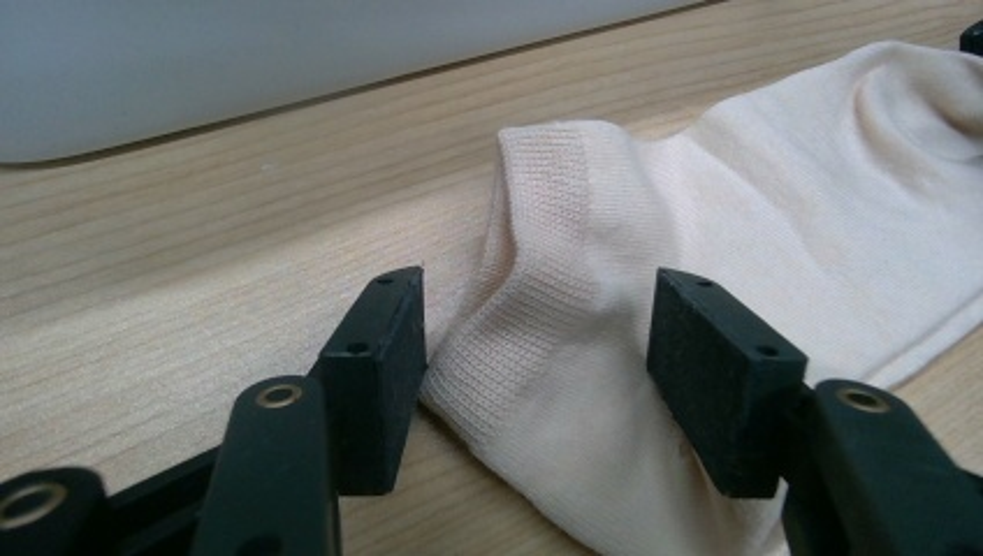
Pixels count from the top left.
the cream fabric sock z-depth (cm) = 14.2
